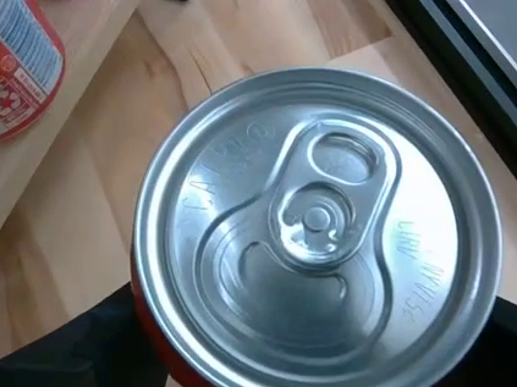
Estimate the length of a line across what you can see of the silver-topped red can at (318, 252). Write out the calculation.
True size ~ 5.8 cm
Edge pixels: (133, 252), (500, 252)
Size in pixels = 500 - 133 = 367 px
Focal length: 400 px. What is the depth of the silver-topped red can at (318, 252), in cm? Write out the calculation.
Depth = focal length * true size / size in pixels = 400 * 5.8 / 367 = 6.3 cm
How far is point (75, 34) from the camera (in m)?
0.17
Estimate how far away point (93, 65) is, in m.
0.18
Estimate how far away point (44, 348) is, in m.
0.06
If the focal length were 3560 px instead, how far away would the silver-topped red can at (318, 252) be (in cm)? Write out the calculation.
Depth = focal length * true size / size in pixels = 3560 * 5.8 / 367 = 56.3 cm
